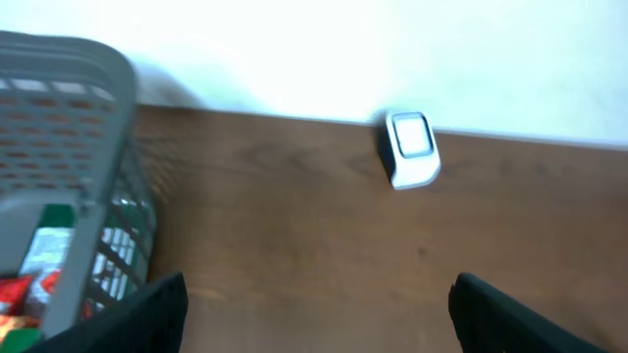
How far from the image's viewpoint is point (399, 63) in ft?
1.760

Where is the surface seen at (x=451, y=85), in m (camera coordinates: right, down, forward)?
(0.247, -0.166, 0.577)

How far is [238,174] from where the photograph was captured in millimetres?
565

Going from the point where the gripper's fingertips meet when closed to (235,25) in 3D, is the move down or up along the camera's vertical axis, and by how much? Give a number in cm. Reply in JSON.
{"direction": "up", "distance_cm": 26.3}

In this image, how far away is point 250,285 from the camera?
47.3 cm

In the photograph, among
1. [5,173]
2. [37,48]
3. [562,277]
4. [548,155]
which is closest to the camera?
[37,48]

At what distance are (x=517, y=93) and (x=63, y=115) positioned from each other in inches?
27.81

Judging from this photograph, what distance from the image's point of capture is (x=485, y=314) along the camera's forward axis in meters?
0.075

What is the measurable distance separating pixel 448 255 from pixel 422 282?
2.91 inches

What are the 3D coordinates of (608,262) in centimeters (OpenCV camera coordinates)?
(54.7, 16.0, 58.9)

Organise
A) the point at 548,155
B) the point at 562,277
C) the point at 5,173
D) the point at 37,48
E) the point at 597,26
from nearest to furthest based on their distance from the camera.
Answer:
the point at 37,48 → the point at 5,173 → the point at 597,26 → the point at 562,277 → the point at 548,155

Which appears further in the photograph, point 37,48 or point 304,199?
point 304,199

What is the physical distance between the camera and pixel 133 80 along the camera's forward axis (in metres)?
0.284

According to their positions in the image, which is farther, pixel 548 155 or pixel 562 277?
pixel 548 155

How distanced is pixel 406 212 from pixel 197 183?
0.371 meters

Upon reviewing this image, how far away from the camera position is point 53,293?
20.7 cm

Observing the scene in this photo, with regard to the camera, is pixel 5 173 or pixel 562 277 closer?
pixel 5 173

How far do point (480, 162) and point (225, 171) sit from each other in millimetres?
515

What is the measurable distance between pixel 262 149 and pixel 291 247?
7.72 inches

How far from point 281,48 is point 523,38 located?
38.5 cm

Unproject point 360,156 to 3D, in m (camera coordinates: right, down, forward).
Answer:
(0.087, -0.040, 0.624)

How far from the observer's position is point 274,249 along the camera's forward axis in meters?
0.507

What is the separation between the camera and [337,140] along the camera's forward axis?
63.5 cm

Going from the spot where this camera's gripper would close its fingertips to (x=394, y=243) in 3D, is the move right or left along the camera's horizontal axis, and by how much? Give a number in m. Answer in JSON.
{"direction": "right", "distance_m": 0.135}

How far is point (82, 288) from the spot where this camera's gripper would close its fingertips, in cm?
19.8

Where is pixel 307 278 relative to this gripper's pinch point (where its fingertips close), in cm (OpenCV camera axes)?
(-1.2, 12.4, 39.6)

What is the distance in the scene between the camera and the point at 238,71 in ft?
1.807
